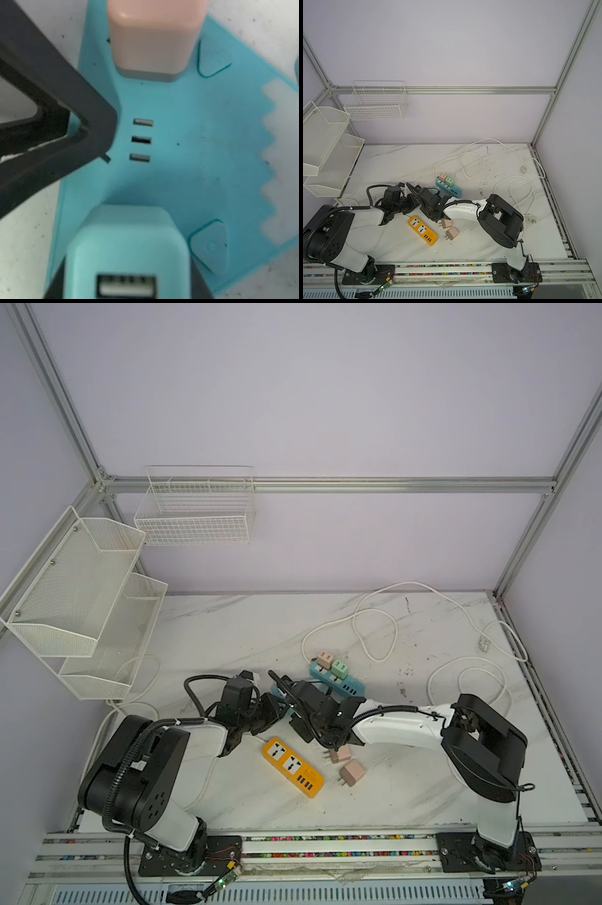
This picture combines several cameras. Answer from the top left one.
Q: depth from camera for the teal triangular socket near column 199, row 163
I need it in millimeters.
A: Its depth is about 111mm.
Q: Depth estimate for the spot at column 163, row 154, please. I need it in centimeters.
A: I'd say 11.0cm.
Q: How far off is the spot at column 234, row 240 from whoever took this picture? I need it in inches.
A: Roughly 4.4in.
